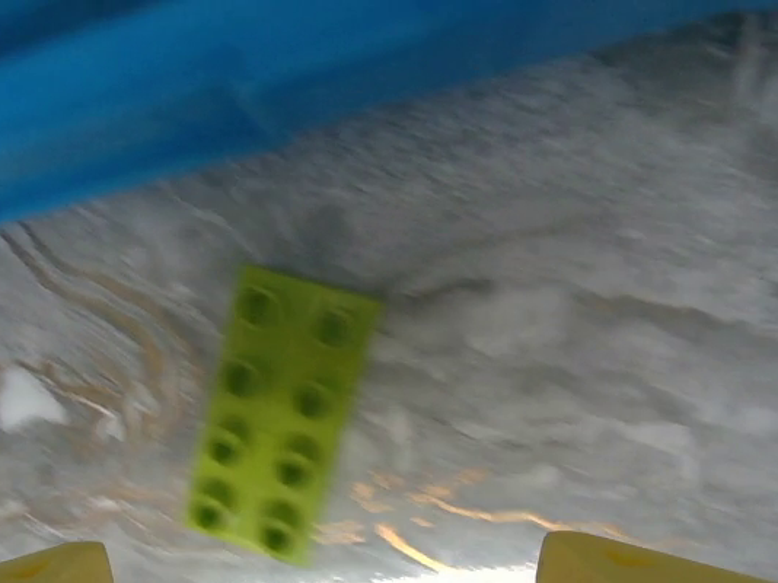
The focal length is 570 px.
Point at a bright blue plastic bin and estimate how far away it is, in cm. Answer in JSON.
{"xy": [0, 110], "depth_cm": 8.9}
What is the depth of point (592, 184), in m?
0.125
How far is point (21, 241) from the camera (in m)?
0.153
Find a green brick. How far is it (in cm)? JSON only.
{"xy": [297, 335], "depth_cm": 12.2}
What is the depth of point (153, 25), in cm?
8.1
